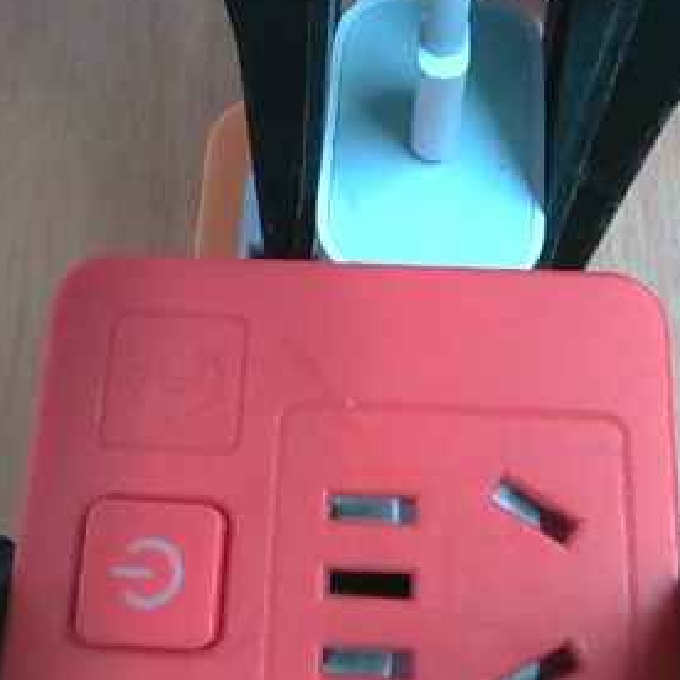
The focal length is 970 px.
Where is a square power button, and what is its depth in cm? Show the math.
Position in the image: (149, 572)
Endpoints: (146, 650), (156, 502)
Size in pixels = sqrt((156 - 146)^2 + (650 - 502)^2) = 148 px
Physical size: about 1.2 cm
Distance from the camera = focal length * physical size / size in pixels = 970 * 1.2 / 148 = 7.9 cm
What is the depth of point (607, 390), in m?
0.09
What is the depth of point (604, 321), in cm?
8.9
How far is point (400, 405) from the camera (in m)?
0.09
